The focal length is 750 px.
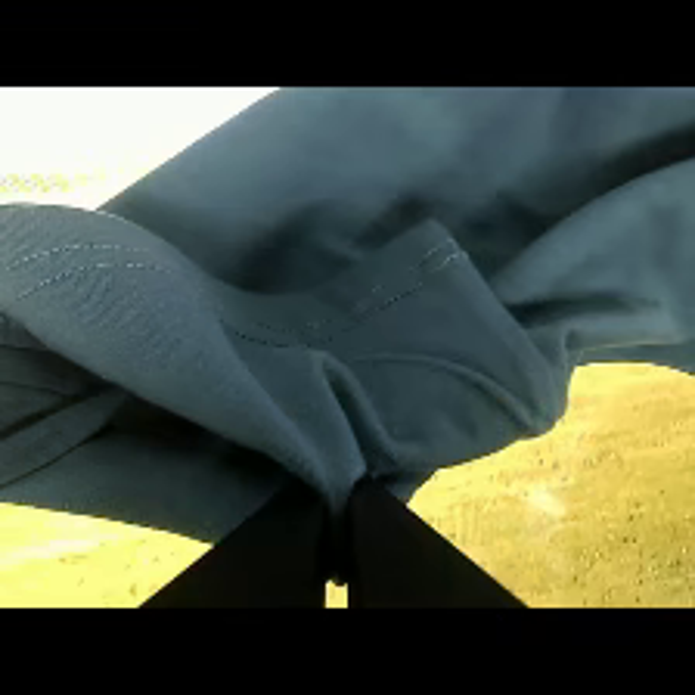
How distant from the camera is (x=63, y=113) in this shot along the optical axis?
0.618 feet

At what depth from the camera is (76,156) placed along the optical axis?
0.630 feet

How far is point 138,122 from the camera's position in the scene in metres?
0.195

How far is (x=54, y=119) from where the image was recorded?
0.617ft

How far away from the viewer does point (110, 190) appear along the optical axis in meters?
0.197

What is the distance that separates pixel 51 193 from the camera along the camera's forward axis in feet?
0.632

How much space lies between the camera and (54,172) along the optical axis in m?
0.191

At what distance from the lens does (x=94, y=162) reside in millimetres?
194
